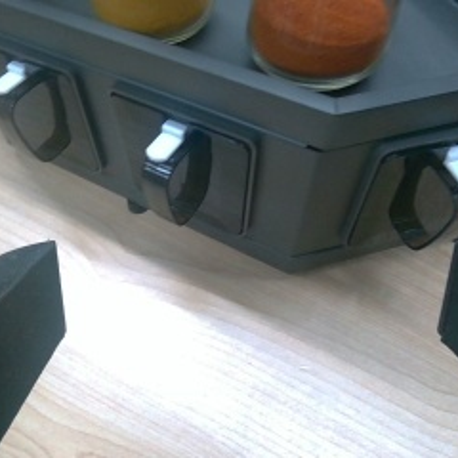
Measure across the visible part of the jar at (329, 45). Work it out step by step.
Real size ≈ 5.5 cm
Endpoints: (252, 45), (384, 45)
Apparent size = 384 - 252 = 132 px
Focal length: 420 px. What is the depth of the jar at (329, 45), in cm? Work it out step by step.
Distance = focal length * real size / apparent size = 420 * 5.5 / 132 = 17.5 cm
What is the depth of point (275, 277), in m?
0.268
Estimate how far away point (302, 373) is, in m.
0.233
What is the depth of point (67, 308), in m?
0.257
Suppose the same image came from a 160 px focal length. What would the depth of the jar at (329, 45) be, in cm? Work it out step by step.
Distance = focal length * real size / apparent size = 160 * 5.5 / 132 = 6.7 cm
